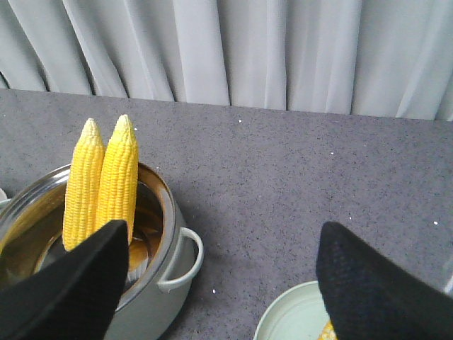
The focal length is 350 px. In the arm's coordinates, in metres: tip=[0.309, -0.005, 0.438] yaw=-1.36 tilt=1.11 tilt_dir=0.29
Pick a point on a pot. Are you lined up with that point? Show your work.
Pot: pixel (167, 269)
Going straight down, the gripper lands: below the picture
Offset right in the picture: about -0.096 m
Offset up in the picture: about 0.105 m
Picture right, in the arm's axes = (cos(yaw), sin(yaw)) = (cos(-1.36), sin(-1.36)) = (0.209, -0.978)
Picture up, in the arm's axes = (-sin(yaw), cos(yaw)) = (0.978, 0.209)
Move = offset right * picture right + offset up * picture up = -0.096 * (0.209, -0.978) + 0.105 * (0.978, 0.209) = (0.083, 0.116) m
Target = tip + move = (0.309, -0.005) + (0.083, 0.116) = (0.392, 0.111) m
Distance to move = sqrt(0.083^2 + 0.116^2) = 0.143 m
Lined up (within 0.02 m)? 0.143 >= 0.02, so no
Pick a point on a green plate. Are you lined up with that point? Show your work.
Green plate: pixel (297, 319)
Going straight down, the gripper lands: below the picture
Offset right in the picture: about 0.042 m
Offset up in the picture: about 0.084 m
Picture right, in the arm's axes = (cos(yaw), sin(yaw)) = (cos(-1.36), sin(-1.36)) = (0.209, -0.978)
Picture up, in the arm's axes = (-sin(yaw), cos(yaw)) = (0.978, 0.209)
Move = offset right * picture right + offset up * picture up = 0.042 * (0.209, -0.978) + 0.084 * (0.978, 0.209) = (0.091, -0.024) m
Target = tip + move = (0.309, -0.005) + (0.091, -0.024) = (0.400, -0.029) m
Distance to move = sqrt(0.091^2 + (-0.024)^2) = 0.094 m
Lined up (within 0.02 m)? 0.094 >= 0.02, so no
